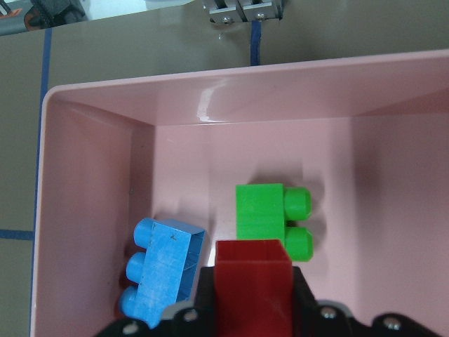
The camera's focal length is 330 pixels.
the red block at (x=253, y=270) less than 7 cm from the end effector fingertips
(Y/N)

Y

